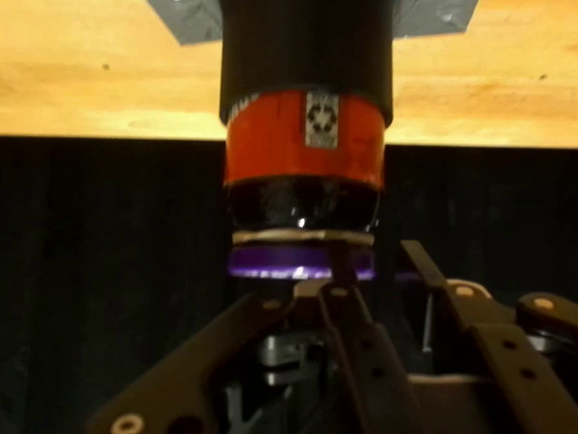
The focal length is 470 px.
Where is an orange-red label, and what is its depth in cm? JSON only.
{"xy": [303, 133], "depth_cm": 17.8}
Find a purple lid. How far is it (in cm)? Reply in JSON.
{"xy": [280, 260], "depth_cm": 17.5}
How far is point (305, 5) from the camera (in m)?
0.189
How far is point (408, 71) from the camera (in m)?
0.320
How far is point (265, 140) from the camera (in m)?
0.181
